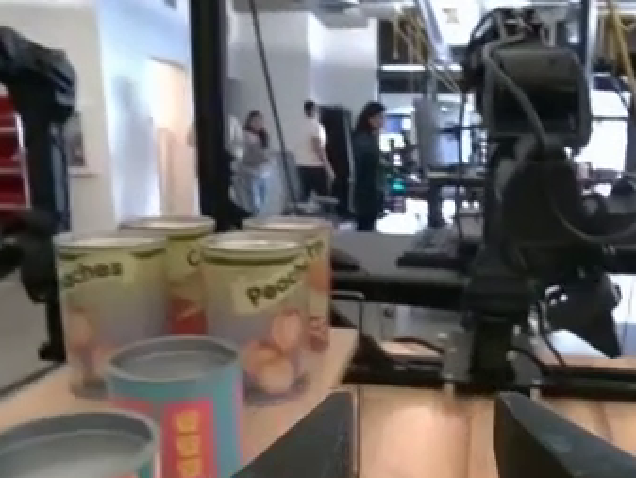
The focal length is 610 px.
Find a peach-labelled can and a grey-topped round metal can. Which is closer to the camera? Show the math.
Peach-labelled can: pixel (184, 229), depth ~ 44.4 cm
Grey-topped round metal can: pixel (255, 265), depth ~ 35.5 cm
Compare the depths: 35.5 < 44.4
Closer to the camera: grey-topped round metal can
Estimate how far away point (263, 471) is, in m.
0.074
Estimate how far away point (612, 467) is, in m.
0.076
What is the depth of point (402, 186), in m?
4.975
